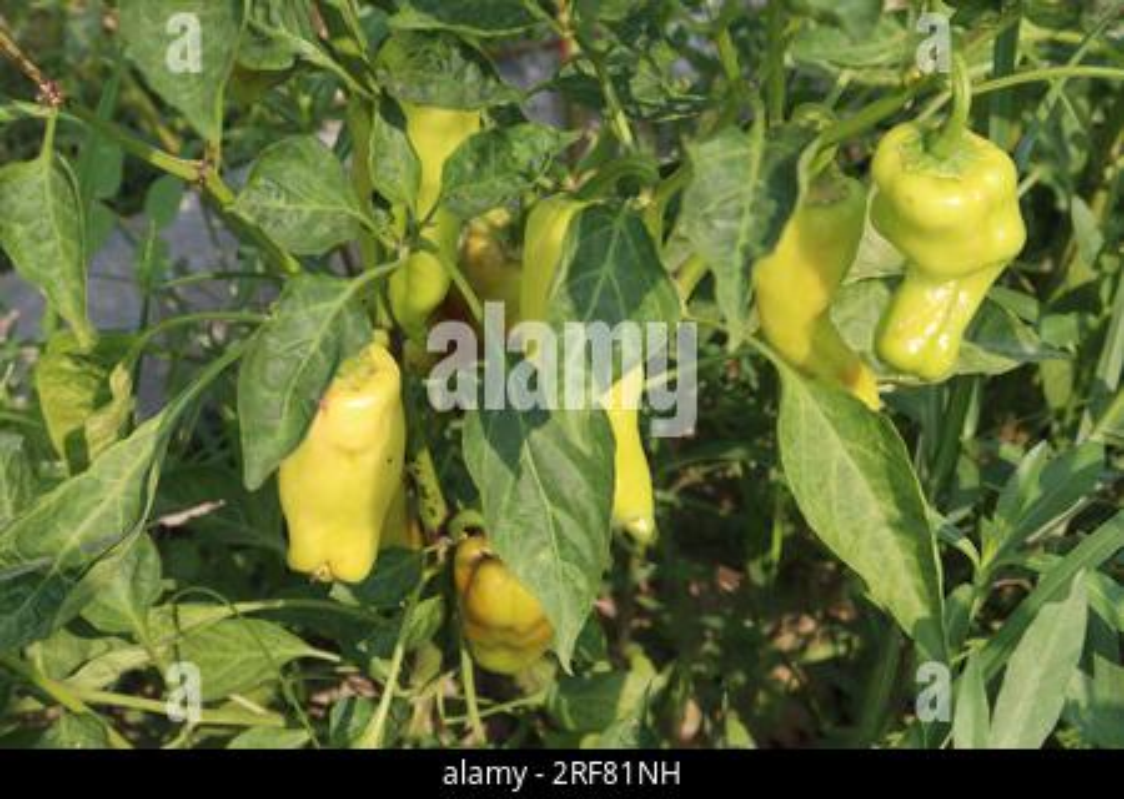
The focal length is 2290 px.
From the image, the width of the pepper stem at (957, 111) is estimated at 6 mm.
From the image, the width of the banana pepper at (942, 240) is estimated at 50 mm.
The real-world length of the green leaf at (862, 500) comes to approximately 122 mm.
